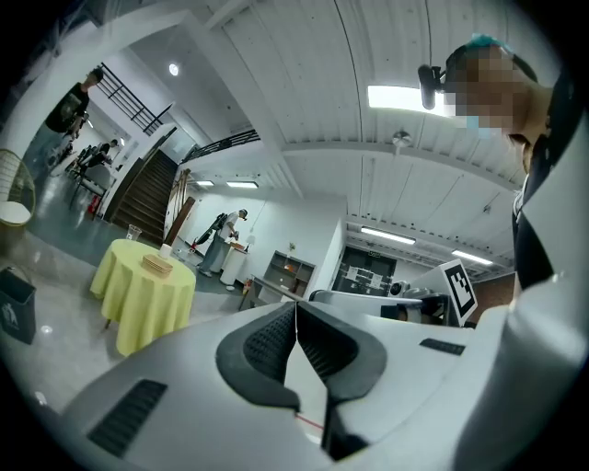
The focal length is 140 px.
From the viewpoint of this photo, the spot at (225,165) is 3112 millimetres away.
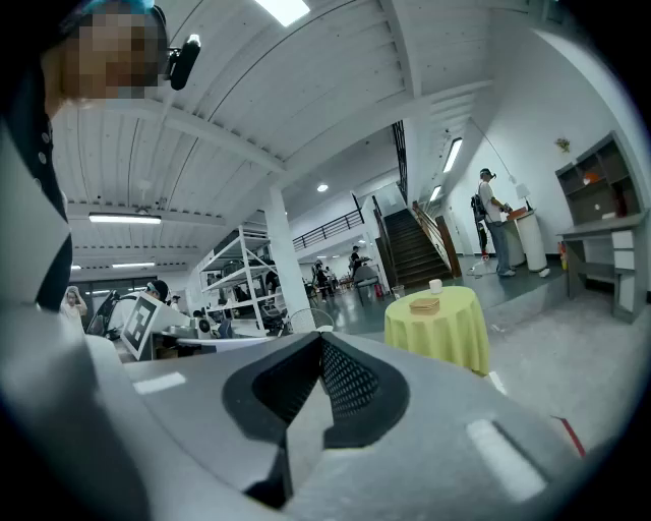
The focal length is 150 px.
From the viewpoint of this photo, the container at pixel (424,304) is 709 millimetres away.
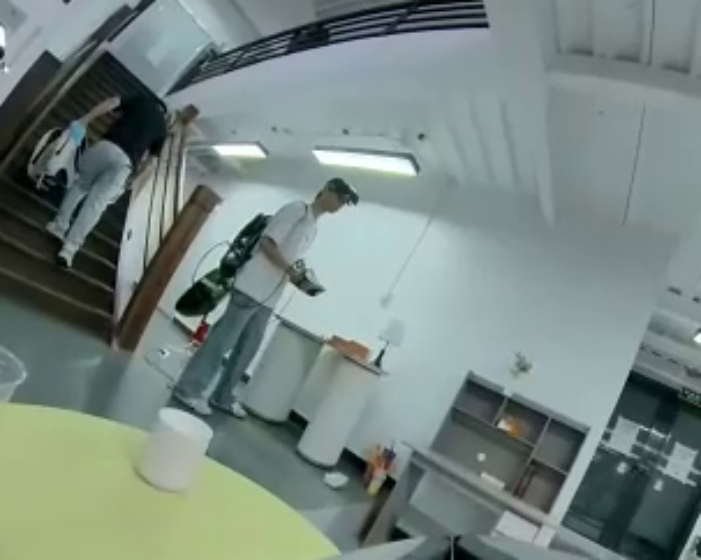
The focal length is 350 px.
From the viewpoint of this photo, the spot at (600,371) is 1745 millimetres away.
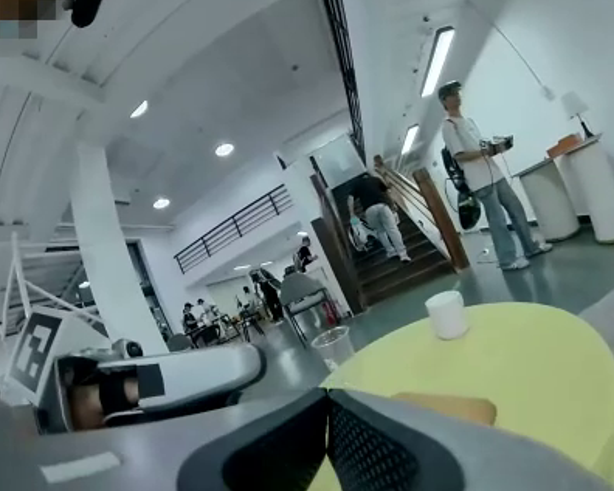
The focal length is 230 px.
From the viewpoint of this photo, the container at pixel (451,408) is 197 millimetres away.
